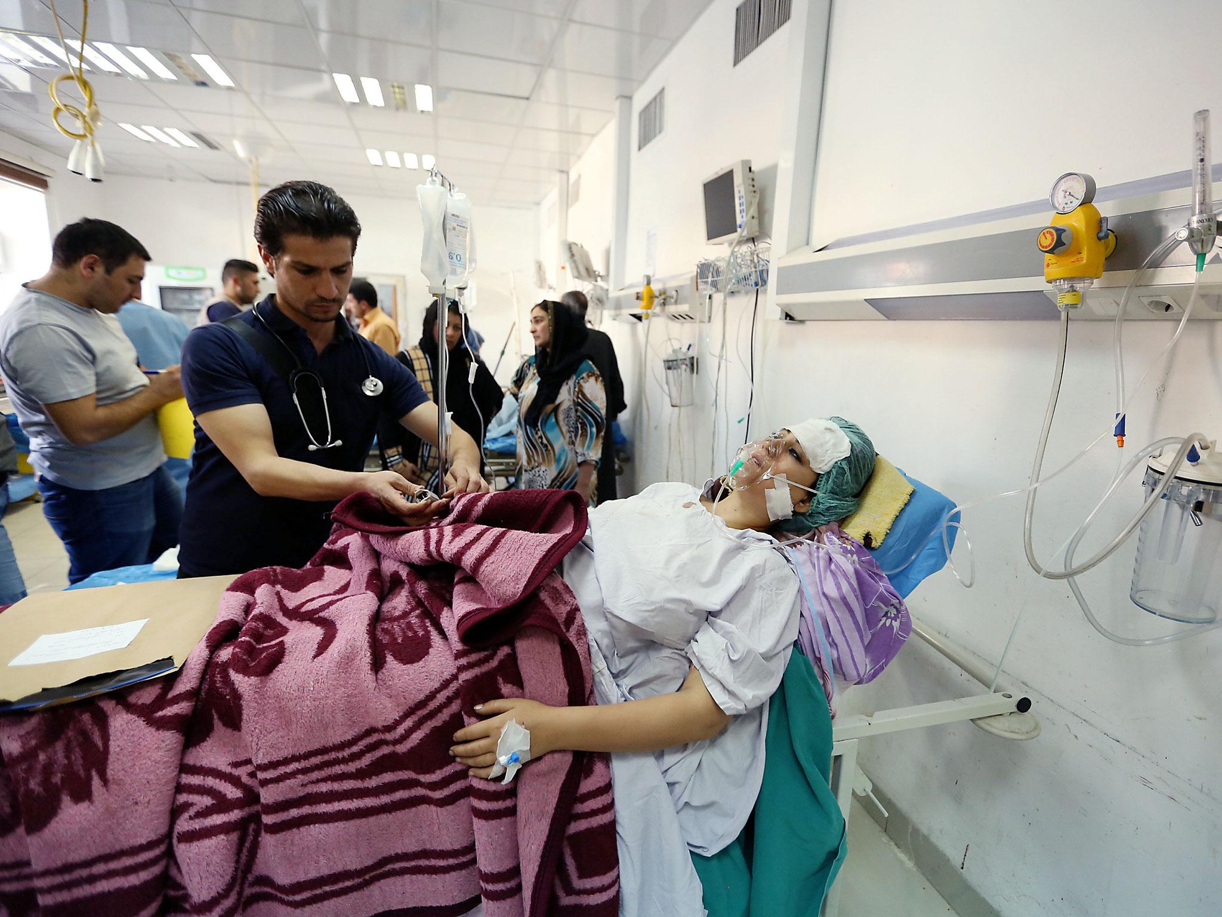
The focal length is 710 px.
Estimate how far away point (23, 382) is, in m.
1.705
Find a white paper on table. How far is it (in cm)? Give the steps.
Position in the image: (79, 643)
Edges: (9, 663), (147, 622)
Size in the image = √((147 − 9)² + (663 − 622)²) = 144 px
Real size ≈ 19.2 cm
Depth = focal length × real size ÷ size in the image = 710 × 19.2 ÷ 144 = 94.7 cm
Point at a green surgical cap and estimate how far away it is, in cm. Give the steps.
Position in the image: (837, 485)
Edges: (801, 533), (868, 437)
Size in the image = √((868 − 801)² + (533 − 437)²) = 117 px
Real size ≈ 22.2 cm
Depth = focal length × real size ÷ size in the image = 710 × 22.2 ÷ 117 = 134.7 cm
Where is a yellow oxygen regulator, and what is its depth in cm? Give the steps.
Position in the image: (1074, 239)
Edges: (1072, 307), (1077, 172)
Size in the image = √((1077 − 1072)² + (307 − 172)²) = 135 px
Real size ≈ 18.7 cm
Depth = focal length × real size ÷ size in the image = 710 × 18.7 ÷ 135 = 98.3 cm
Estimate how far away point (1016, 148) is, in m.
1.258
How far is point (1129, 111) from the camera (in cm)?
107.9
